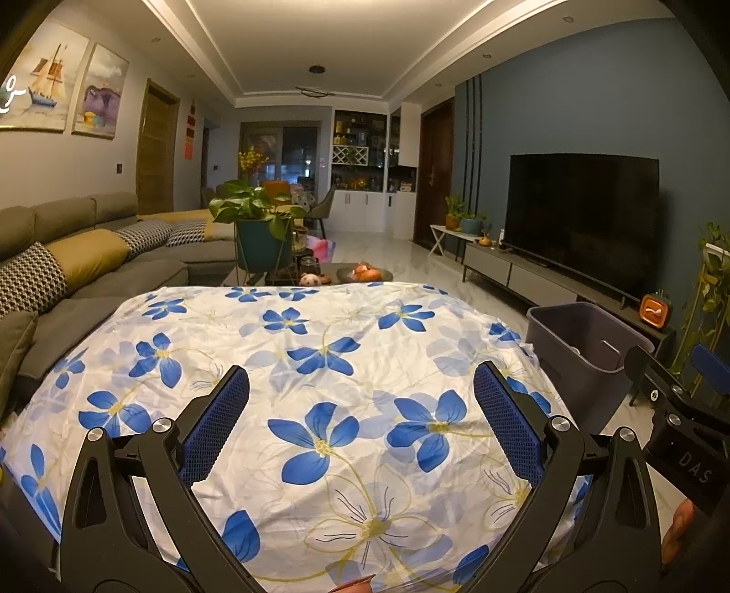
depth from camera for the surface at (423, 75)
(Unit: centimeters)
Approximately 291.9cm
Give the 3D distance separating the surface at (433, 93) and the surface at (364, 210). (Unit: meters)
Approximately 2.528m
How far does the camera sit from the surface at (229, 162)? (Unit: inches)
Approximately 172.5in
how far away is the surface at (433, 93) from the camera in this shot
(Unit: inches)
Approximately 131.2in
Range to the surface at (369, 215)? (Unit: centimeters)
Approximately 515.0cm
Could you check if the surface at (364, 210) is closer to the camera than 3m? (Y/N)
N
